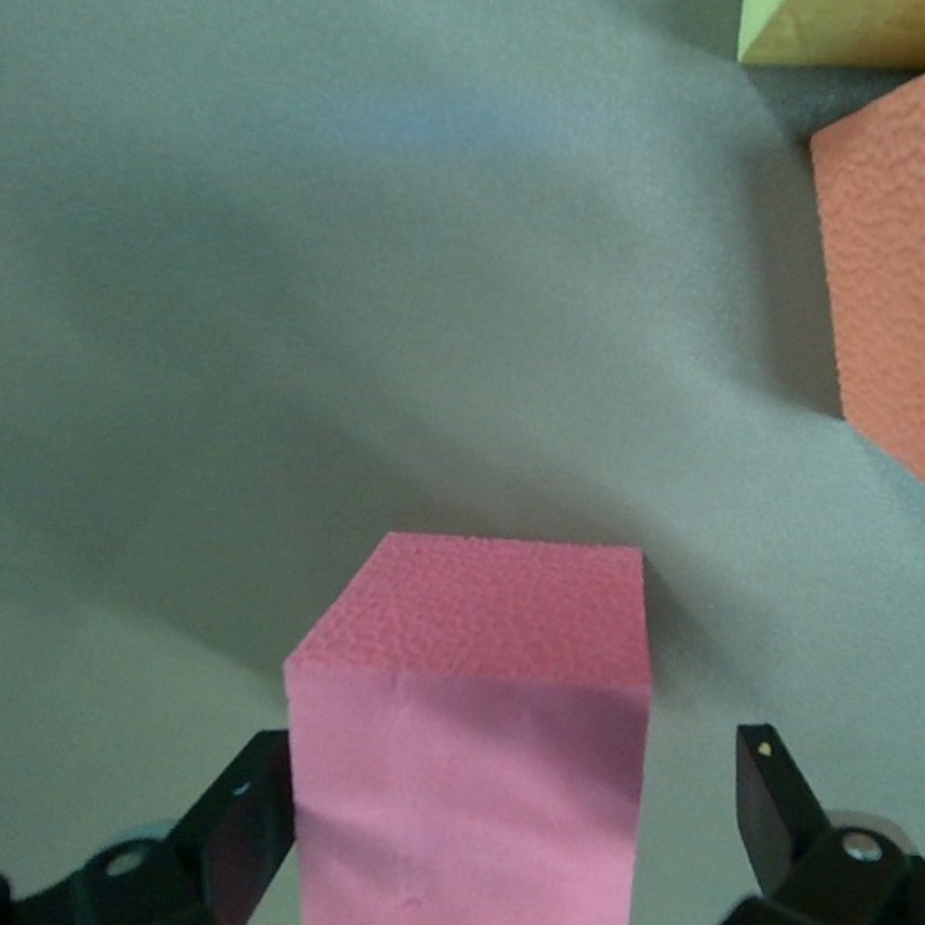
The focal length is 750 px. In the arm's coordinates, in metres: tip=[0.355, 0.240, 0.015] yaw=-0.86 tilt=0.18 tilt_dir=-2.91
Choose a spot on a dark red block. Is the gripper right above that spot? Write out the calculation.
Dark red block: at (476, 742)
Spot straight below the gripper: (518, 736)
Offset right in the picture ≈ -0.001 m
Offset up in the picture ≈ 0.027 m
Picture right, in the arm's axes = (cos(yaw), sin(yaw)) = (cos(-0.86), sin(-0.86)) = (0.652, -0.758)
Picture up, in the arm's axes = (-sin(yaw), cos(yaw)) = (0.758, 0.652)
Move = offset right * picture right + offset up * picture up = -0.001 * (0.652, -0.758) + 0.027 * (0.758, 0.652) = (0.020, 0.018) m
Target = tip + move = (0.355, 0.240) + (0.020, 0.018) = (0.375, 0.258) m
Distance to move = sqrt(0.020^2 + 0.018^2) = 0.027 m
Lined up (within 0.02 m)? 0.027 >= 0.02, so no
